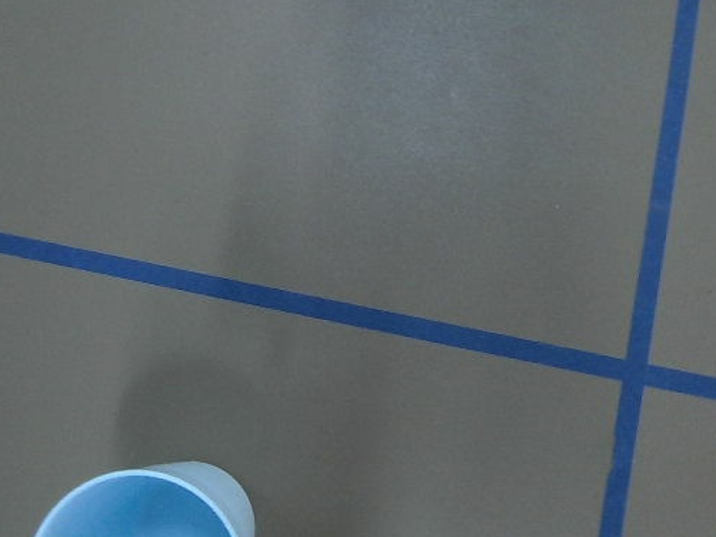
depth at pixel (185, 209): 31.3 cm
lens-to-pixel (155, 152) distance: 31.6 cm
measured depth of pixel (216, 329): 30.6 cm
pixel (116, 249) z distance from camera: 31.1 cm
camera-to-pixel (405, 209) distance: 31.1 cm
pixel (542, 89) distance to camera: 31.6 cm
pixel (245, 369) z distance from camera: 30.3 cm
